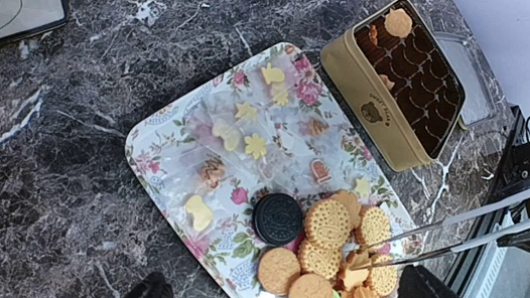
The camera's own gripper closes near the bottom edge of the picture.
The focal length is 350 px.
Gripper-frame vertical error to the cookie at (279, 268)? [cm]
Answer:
15.0 centimetres down.
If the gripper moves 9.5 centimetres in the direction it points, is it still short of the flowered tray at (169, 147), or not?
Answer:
Yes.
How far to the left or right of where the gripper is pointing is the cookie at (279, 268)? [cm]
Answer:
0.4 centimetres left.
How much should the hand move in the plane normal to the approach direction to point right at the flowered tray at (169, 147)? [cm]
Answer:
9.2 centimetres left; 5.1 centimetres down.
